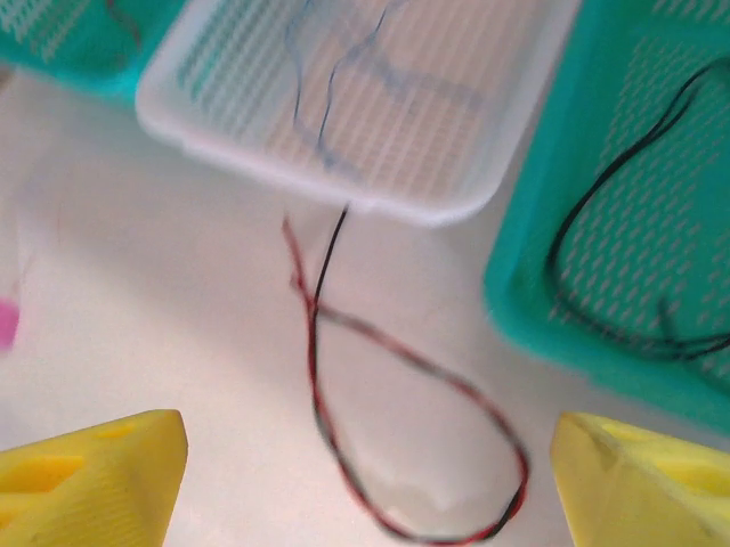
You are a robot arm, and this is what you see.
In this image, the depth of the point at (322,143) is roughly 0.393 m.
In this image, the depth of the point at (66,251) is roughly 0.419 m.
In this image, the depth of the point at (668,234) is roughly 0.317 m.
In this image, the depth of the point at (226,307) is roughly 0.369 m.
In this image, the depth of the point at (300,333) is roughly 0.350 m.
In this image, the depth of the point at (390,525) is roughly 0.296 m.
